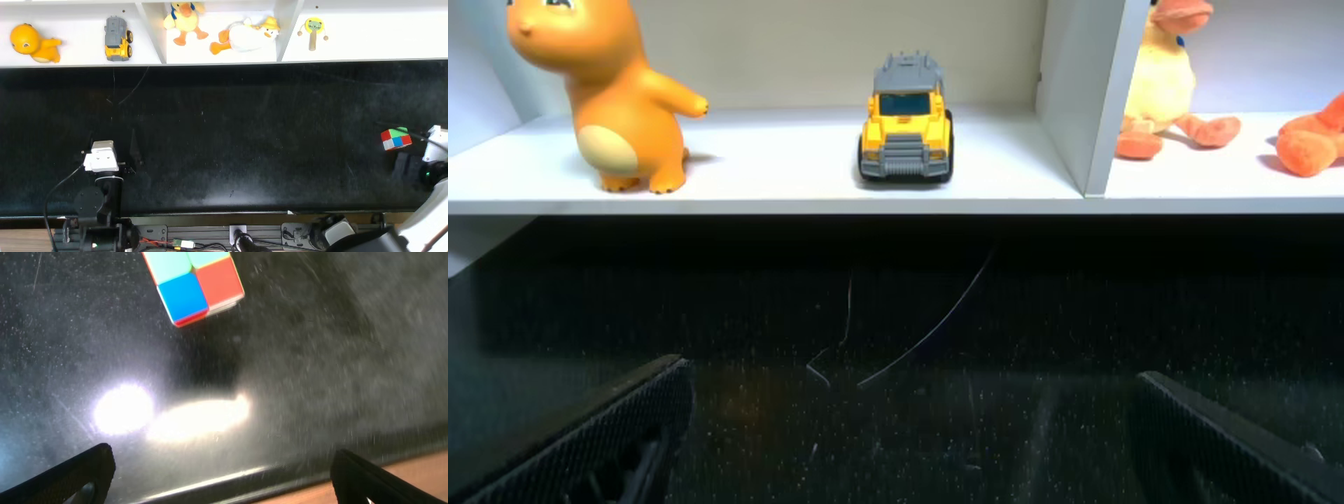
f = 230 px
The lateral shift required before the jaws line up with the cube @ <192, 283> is 2.0 centimetres left.
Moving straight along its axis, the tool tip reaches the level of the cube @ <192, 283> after 7.9 centimetres.
